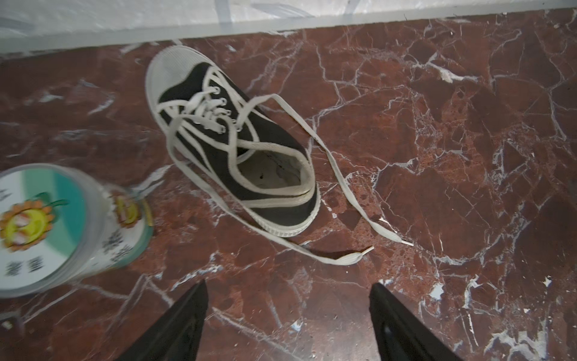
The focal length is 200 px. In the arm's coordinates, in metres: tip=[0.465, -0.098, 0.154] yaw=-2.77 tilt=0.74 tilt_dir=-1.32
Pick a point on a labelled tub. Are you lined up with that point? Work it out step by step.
Labelled tub: at (62, 225)
Where the gripper would land if lowered vertically: (272, 263)
Error right in the picture ≈ -0.150 m
Error up in the picture ≈ 0.034 m
Picture right, in the arm's axes = (cos(yaw), sin(yaw)) = (cos(-2.77), sin(-2.77)) = (-0.932, -0.363)
Picture up, in the arm's axes = (-sin(yaw), cos(yaw)) = (0.363, -0.932)
Move = error right * picture right + error up * picture up = -0.150 * (-0.932, -0.363) + 0.034 * (0.363, -0.932) = (0.152, 0.023) m
Goal = tip + move = (0.465, -0.098) + (0.152, 0.023) = (0.617, -0.075) m
Length of the move = sqrt(0.152^2 + 0.023^2) = 0.154 m
Lined up (within 0.02 m)? 0.154 >= 0.02, so no
